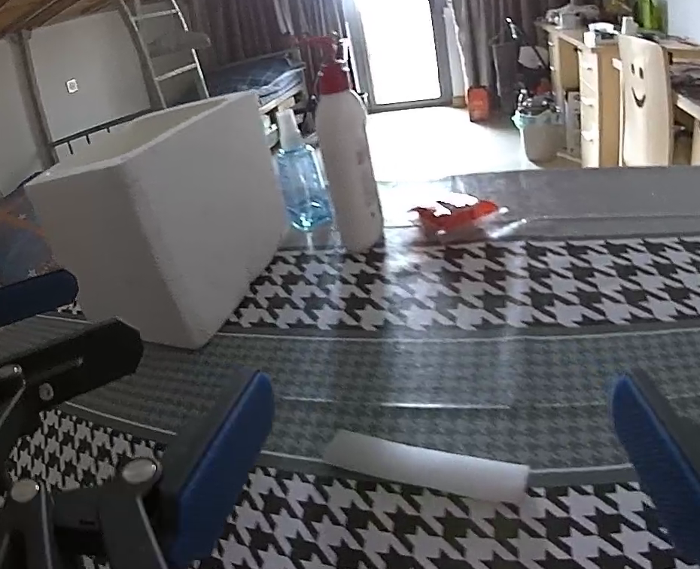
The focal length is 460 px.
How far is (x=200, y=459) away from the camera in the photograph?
3.29 inches

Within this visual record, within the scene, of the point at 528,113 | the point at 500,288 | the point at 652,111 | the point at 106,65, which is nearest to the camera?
the point at 500,288

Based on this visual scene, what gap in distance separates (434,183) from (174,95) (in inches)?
132.33

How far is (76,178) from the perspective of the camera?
0.964 ft

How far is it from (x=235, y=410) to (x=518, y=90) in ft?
10.792

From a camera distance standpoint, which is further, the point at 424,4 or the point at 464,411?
the point at 424,4

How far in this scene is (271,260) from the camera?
1.483 ft

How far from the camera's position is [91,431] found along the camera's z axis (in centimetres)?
30.4

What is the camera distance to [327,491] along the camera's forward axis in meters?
0.232

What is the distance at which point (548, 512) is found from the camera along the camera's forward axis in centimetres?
18.8

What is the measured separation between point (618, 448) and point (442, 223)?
0.258 meters

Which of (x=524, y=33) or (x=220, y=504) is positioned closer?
(x=220, y=504)

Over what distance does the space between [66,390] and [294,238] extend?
0.380 m

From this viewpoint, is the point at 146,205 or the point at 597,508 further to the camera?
the point at 146,205

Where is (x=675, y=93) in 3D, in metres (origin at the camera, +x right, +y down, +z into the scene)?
(0.661, -0.395, 0.721)

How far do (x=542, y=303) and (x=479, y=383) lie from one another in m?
0.088

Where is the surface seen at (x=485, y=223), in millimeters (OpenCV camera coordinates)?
(122, -55, 403)

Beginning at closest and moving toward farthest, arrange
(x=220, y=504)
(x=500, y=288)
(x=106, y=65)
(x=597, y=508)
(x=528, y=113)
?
1. (x=220, y=504)
2. (x=597, y=508)
3. (x=500, y=288)
4. (x=528, y=113)
5. (x=106, y=65)

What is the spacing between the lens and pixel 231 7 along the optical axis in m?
3.483

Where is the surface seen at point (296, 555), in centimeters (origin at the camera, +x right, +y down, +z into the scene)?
(-3.3, 13.5, 20.3)

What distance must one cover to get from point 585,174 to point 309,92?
3477 mm

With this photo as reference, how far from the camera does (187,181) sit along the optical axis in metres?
0.330

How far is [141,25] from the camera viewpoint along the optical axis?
164.4 cm
